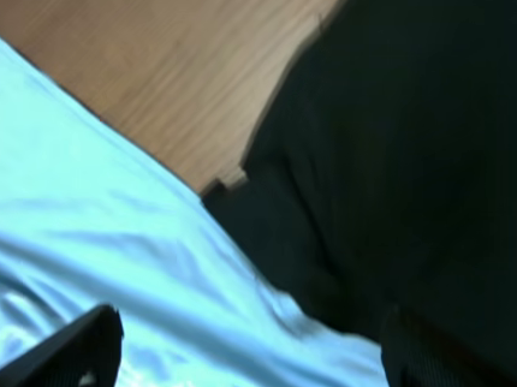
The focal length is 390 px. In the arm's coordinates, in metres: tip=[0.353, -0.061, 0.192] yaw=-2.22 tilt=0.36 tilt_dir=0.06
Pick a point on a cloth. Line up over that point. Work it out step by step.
Cloth: pixel (57, 227)
Going straight down, the gripper lands at: (317, 189)
Offset right in the picture ≈ -0.237 m
Offset up in the picture ≈ -0.049 m
Picture right, in the arm's axes = (cos(yaw), sin(yaw)) = (cos(-2.22), sin(-2.22)) = (-0.605, -0.797)
Picture up, in the arm's axes = (-sin(yaw), cos(yaw)) = (0.797, -0.605)
Move = offset right · picture right + offset up · picture up = -0.237 · (-0.605, -0.797) + (-0.049) · (0.797, -0.605) = (0.104, 0.219) m
Goal = tip + move = (0.353, -0.061) + (0.104, 0.219) = (0.457, 0.158) m
Length of the move = √(0.104² + 0.219²) = 0.242 m
Already lined up (within 0.02 m)? 0.242 ≥ 0.02, so no
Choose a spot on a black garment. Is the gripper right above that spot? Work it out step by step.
Black garment: pixel (437, 200)
Going straight down, the gripper lands at: (317, 189)
Offset right in the picture ≈ 0.082 m
Offset up in the picture ≈ -0.003 m
Picture right, in the arm's axes = (cos(yaw), sin(yaw)) = (cos(-2.22), sin(-2.22)) = (-0.605, -0.797)
Picture up, in the arm's axes = (-sin(yaw), cos(yaw)) = (0.797, -0.605)
Move = offset right · picture right + offset up · picture up = 0.082 · (-0.605, -0.797) + (-0.003) · (0.797, -0.605) = (-0.052, -0.064) m
Goal = tip + move = (0.353, -0.061) + (-0.052, -0.064) = (0.301, -0.125) m
Length of the move = √((-0.052)² + (-0.064)²) = 0.082 m
Lined up (within 0.02 m)? 0.082 ≥ 0.02, so no
